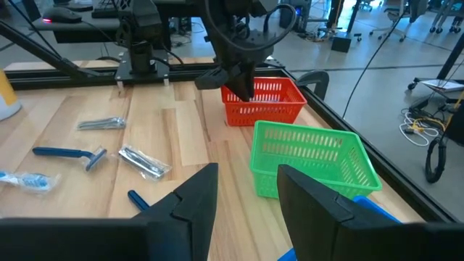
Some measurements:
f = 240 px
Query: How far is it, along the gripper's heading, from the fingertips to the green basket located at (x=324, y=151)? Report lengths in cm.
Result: 24.1 cm along the approach axis.
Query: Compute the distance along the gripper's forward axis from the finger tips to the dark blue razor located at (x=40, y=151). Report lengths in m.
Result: Roughly 0.223 m.
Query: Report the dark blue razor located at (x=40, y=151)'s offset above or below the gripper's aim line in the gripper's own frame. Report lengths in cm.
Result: You'd move 9.5 cm down.
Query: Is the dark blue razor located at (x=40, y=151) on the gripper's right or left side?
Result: Should be left.
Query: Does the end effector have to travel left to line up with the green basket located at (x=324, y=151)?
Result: no
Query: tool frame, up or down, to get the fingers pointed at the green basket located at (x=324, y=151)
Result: Go down.
